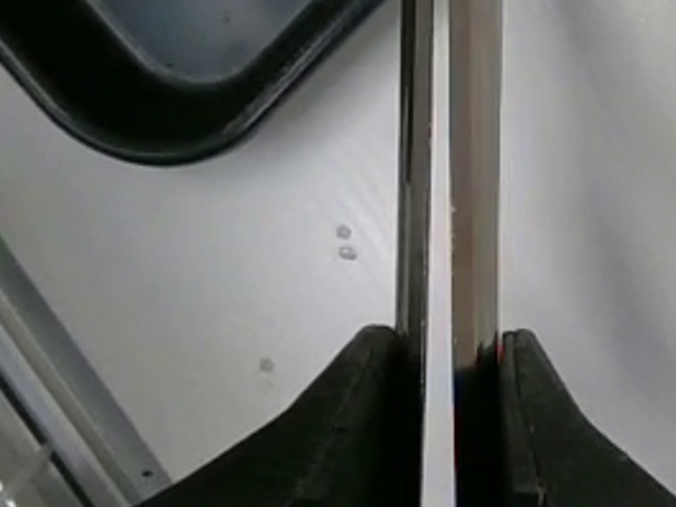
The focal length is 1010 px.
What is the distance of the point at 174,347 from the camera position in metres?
0.270

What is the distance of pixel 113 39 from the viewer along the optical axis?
252mm

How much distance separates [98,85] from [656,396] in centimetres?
15.0

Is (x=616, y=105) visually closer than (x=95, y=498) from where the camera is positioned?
Yes

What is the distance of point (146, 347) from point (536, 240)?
4.29 inches

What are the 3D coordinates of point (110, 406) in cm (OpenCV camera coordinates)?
(-6.2, 4.2, 29.2)

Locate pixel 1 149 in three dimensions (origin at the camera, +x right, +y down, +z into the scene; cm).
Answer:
(-8.7, -2.8, 27.5)

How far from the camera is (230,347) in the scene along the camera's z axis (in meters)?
0.263

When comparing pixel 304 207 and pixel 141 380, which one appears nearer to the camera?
pixel 304 207

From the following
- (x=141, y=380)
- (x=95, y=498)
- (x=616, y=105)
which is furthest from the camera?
(x=95, y=498)

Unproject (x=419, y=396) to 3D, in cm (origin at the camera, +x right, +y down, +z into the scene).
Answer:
(1.2, 2.1, 14.6)

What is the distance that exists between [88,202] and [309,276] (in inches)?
2.48

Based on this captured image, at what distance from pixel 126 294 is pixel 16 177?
4.2 cm

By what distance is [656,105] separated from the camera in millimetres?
210

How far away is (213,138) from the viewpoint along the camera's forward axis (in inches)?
8.93

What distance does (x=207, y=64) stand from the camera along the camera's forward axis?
246 mm

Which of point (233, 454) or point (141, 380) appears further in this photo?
point (141, 380)

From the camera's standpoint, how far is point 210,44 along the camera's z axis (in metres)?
0.244

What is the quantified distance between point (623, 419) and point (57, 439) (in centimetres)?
16.7

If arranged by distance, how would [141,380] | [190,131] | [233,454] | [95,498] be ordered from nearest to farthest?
[233,454]
[190,131]
[141,380]
[95,498]

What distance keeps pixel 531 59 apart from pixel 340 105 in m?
0.047

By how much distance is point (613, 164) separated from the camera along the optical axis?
0.709ft

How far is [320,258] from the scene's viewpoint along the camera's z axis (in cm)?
24.8
